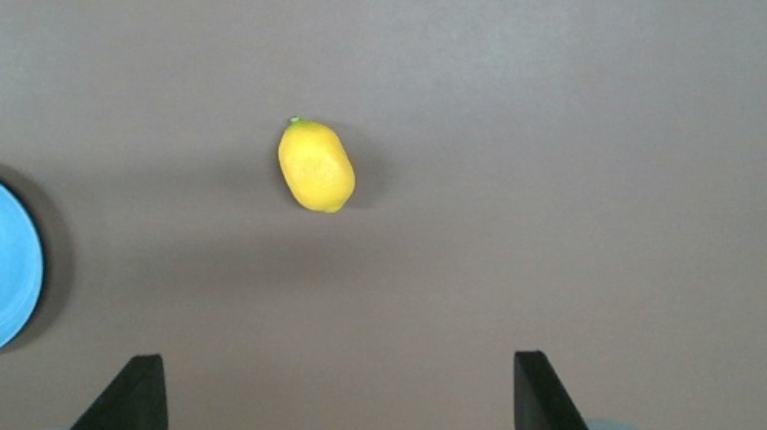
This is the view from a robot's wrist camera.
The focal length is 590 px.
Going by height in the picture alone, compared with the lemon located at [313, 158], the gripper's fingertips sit lower.
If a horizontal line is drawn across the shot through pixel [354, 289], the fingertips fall below it.
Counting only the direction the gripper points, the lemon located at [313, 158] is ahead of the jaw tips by 351 mm.
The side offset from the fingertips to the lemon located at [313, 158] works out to 44 mm to the left.
